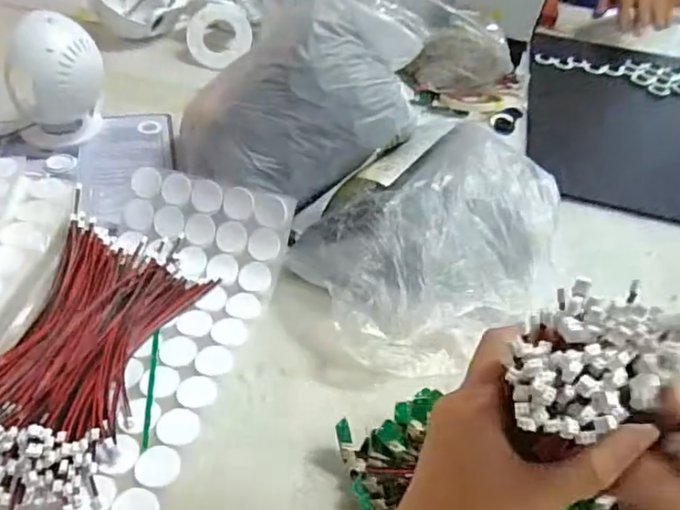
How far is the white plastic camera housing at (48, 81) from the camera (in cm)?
59.7
